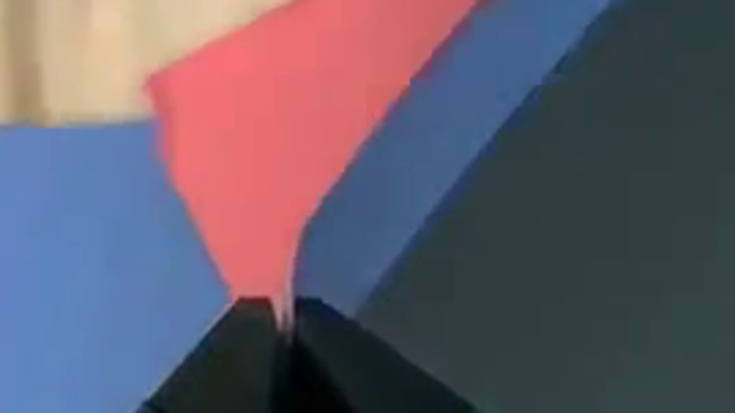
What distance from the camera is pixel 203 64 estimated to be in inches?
10.48

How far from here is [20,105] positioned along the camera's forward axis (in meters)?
0.282

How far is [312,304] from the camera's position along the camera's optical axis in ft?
0.335

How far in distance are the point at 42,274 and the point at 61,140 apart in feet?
0.155

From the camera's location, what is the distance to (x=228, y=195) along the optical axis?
27.0 centimetres

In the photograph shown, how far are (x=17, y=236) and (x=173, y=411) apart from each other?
9.48 inches

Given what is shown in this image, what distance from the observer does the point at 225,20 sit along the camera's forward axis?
0.265 m

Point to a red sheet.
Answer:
(370,91)

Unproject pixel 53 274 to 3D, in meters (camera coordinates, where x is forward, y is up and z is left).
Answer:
(0.289, -0.023, 0.107)

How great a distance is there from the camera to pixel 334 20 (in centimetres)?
25.5

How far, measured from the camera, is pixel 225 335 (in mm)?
92

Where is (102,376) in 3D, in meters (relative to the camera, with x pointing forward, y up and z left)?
(0.292, -0.058, 0.090)

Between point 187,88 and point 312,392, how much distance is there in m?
0.195

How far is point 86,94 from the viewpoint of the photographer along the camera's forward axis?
27.7cm
